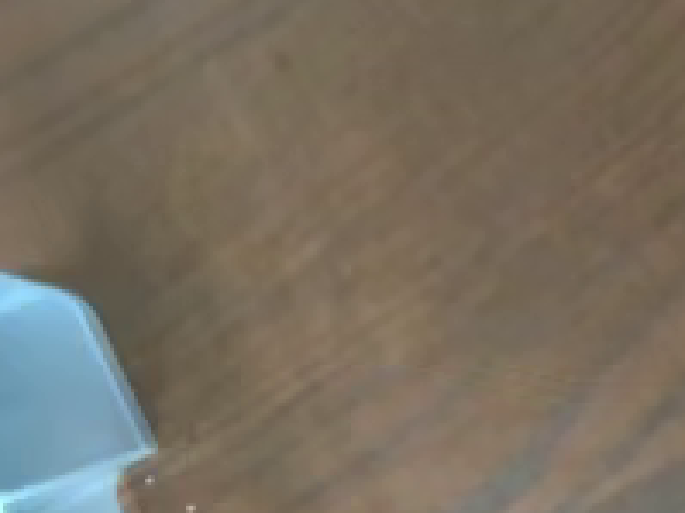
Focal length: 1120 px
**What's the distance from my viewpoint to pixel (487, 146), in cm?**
~35.6 centimeters

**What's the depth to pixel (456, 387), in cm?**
~35.3 centimeters

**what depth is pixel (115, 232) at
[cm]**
~39.8 centimeters

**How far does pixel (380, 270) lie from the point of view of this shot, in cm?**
~36.5 centimeters

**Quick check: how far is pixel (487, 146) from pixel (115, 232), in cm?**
~13.0 centimeters

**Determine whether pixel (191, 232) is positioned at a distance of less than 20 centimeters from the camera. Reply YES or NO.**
NO

